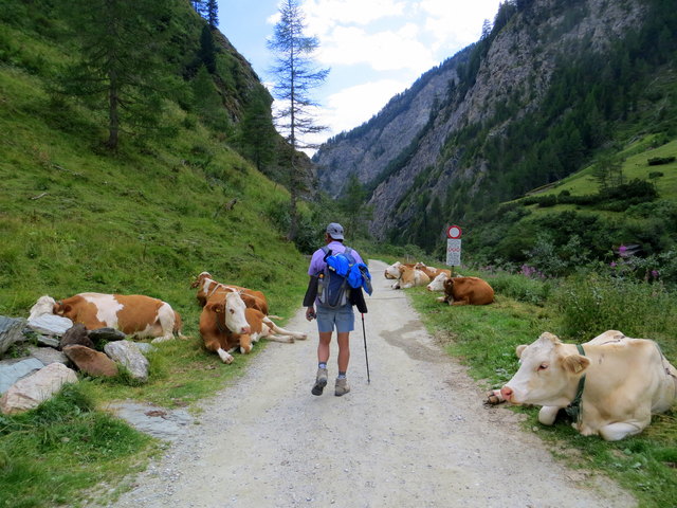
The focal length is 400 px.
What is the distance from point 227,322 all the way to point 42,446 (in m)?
3.88

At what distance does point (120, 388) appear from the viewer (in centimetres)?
509

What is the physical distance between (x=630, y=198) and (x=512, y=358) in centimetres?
6332

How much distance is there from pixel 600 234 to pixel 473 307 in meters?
44.0

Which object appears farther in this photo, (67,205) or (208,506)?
(67,205)

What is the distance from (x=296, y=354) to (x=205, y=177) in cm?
1790

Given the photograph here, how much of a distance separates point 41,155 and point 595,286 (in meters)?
16.7

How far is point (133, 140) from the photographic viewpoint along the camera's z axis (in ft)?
65.4

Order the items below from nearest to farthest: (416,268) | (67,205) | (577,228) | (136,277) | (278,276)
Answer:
(136,277) < (67,205) < (278,276) < (416,268) < (577,228)

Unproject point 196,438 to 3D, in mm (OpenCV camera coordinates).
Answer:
(-1451, 1883, 4117)

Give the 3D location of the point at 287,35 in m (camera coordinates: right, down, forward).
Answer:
(-2.74, -11.67, 21.56)

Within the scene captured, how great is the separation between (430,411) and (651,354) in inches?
92.6

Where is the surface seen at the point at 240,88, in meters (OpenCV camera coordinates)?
(-13.57, -22.97, 56.00)

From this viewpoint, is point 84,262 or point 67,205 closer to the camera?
point 84,262

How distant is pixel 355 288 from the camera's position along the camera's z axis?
5.32 meters

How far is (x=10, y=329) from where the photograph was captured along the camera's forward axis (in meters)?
4.88

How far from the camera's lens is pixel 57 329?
5.83 metres

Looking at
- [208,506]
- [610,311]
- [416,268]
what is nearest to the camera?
[208,506]

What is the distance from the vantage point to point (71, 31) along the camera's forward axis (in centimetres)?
1788

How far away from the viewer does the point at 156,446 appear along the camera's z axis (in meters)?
3.85

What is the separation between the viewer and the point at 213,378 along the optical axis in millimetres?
6070

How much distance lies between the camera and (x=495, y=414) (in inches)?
182

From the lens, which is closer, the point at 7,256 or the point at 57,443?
the point at 57,443
